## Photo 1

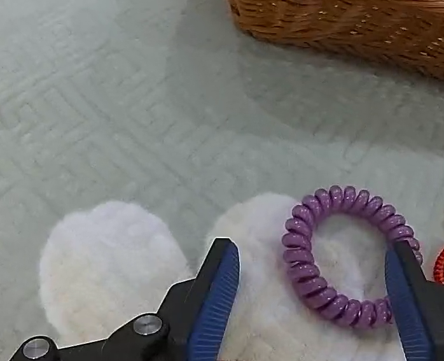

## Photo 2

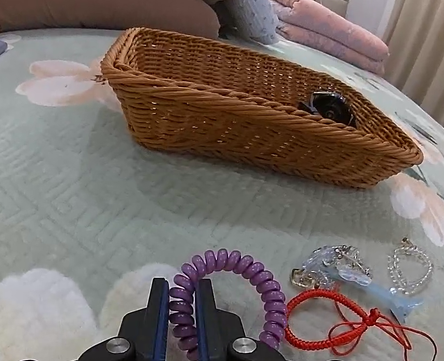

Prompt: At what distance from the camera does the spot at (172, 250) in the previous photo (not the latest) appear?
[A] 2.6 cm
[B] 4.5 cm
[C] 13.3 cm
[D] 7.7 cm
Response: [C]

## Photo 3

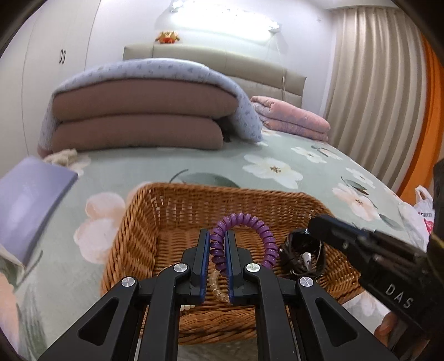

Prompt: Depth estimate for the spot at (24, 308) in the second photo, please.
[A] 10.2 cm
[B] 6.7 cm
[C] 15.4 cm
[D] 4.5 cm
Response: [A]

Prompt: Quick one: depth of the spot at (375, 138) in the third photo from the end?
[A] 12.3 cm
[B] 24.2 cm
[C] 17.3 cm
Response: [C]

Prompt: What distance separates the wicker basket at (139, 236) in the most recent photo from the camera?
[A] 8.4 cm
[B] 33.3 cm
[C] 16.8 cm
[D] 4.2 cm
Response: [C]

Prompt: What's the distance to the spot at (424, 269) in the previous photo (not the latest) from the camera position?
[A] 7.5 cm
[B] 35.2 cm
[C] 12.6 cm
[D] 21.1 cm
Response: [D]

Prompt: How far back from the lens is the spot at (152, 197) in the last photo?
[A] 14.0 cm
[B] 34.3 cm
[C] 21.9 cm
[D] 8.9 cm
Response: [C]

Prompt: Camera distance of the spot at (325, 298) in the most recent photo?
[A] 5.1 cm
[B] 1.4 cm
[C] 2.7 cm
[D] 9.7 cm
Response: [A]

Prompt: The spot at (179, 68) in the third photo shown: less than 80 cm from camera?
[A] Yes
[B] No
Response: [A]

